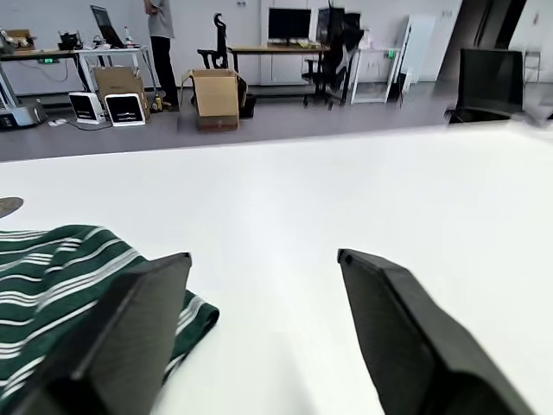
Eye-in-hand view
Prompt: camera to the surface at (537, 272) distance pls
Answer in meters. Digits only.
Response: 0.227

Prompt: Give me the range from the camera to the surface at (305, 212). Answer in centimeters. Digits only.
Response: 29.3

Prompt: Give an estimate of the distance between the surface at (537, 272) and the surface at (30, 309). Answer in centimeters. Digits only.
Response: 40.2

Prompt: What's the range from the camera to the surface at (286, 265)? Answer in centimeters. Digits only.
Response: 22.6

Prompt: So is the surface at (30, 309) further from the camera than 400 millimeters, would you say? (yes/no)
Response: no

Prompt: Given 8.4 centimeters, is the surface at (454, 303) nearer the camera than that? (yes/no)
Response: no

